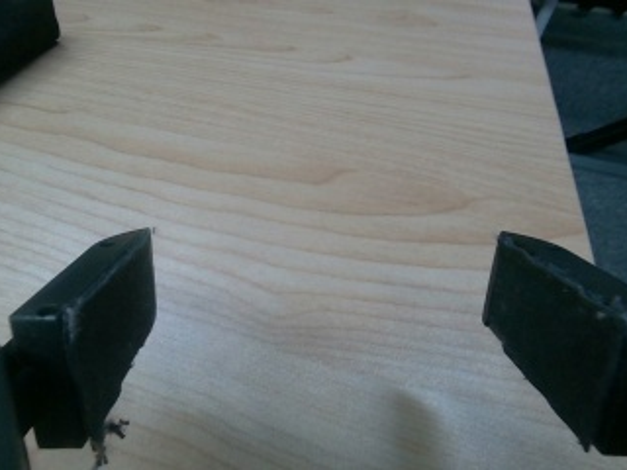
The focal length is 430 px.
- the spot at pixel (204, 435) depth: 11 cm
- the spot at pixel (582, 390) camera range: 7 cm
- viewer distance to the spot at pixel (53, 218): 15 cm
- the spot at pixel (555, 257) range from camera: 8 cm
